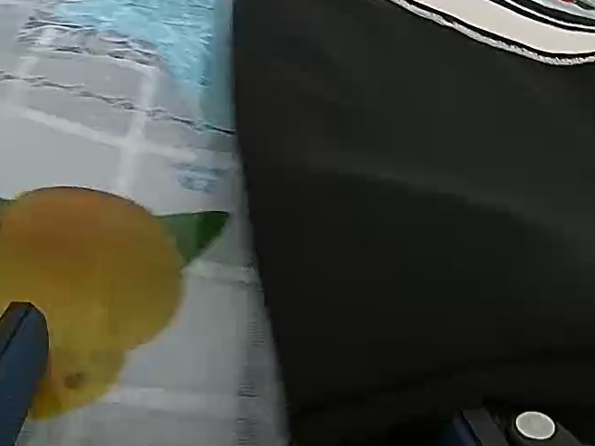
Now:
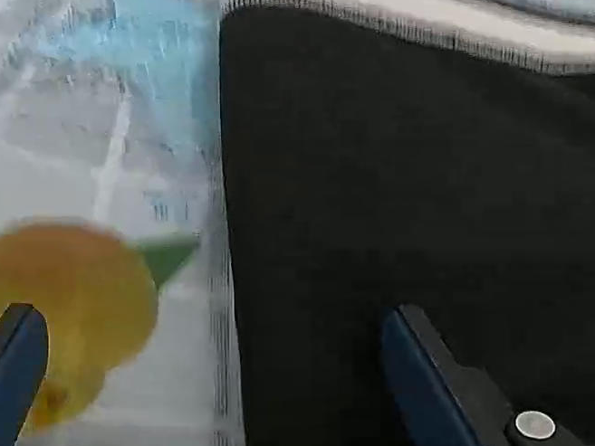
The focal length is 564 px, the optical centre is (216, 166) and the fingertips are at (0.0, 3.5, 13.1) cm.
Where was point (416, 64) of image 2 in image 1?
[428, 51]
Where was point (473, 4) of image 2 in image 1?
out of view
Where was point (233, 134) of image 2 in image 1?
[249, 109]
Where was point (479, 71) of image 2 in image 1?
[489, 65]
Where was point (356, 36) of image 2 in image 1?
[369, 17]
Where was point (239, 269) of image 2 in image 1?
[261, 247]
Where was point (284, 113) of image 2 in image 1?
[302, 89]
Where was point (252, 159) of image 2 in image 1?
[270, 136]
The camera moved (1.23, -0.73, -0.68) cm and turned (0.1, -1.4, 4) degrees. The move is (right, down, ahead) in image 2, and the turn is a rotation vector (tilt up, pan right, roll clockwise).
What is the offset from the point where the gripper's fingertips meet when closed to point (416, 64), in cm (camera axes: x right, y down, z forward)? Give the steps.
Same point in image 1: (428, 51)
Lens distortion: too large to triangulate
Estimated depth ~ 21.3 cm
Right of the camera ~ 8.0 cm
Down from the camera ~ -4.1 cm
From the fingertips = (right, down, depth) - fingertips = (8.0, -4.1, 21.3) - (0.0, 3.5, 13.1) = (8.0, -7.6, 8.2) cm
Would the fingertips close on that exact spot? no
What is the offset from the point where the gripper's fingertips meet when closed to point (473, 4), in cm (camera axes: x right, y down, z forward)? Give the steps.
Same point in image 1: out of view, so can't triangulate
Estimated depth ~ 25.9 cm
Right of the camera ~ 13.2 cm
Down from the camera ~ -8.3 cm
From the fingertips = (right, down, depth) - fingertips = (13.2, -8.3, 25.9) - (0.0, 3.5, 13.1) = (13.2, -11.8, 12.8) cm
Would the fingertips close on that exact spot? no
